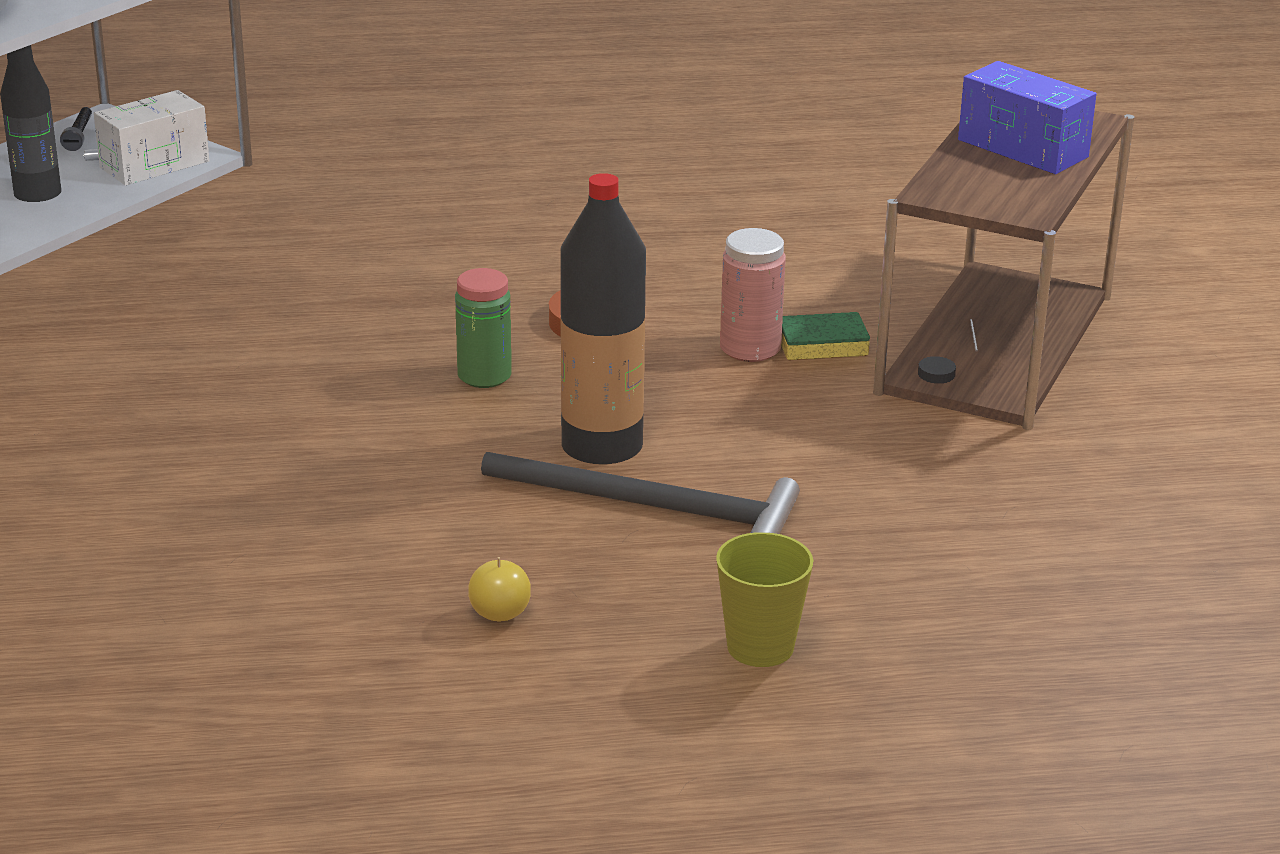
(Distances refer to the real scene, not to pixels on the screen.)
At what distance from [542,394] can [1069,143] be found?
64.2 centimetres

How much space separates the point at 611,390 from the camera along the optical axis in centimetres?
243.7

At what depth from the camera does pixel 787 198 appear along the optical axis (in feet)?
10.014

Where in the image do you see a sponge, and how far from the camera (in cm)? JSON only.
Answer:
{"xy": [824, 336], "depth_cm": 267.8}

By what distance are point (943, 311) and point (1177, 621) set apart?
0.625 meters

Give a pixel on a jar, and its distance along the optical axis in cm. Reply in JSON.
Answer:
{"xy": [752, 294], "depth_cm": 262.6}

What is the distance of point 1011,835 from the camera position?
198.1cm

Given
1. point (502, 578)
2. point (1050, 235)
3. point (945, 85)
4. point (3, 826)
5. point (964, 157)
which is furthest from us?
point (945, 85)

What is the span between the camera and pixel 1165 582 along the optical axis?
2.308m

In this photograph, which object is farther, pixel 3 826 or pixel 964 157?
pixel 964 157

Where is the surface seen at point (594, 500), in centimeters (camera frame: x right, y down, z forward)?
(-4.7, 7.6, 242.2)

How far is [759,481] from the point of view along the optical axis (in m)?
2.458

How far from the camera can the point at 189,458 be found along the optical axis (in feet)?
8.143

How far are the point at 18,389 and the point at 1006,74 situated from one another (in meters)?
1.154

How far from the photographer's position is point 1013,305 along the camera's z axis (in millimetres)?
2777

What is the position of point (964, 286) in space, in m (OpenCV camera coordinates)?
(0.391, -0.169, 2.817)

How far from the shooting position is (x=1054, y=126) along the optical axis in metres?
2.538

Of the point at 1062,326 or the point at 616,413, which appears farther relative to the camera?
the point at 1062,326

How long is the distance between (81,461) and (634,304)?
611 millimetres
